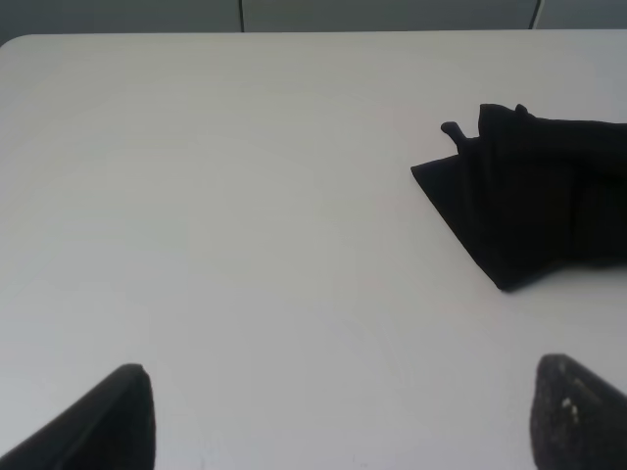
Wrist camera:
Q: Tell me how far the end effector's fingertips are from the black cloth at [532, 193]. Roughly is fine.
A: 39 cm
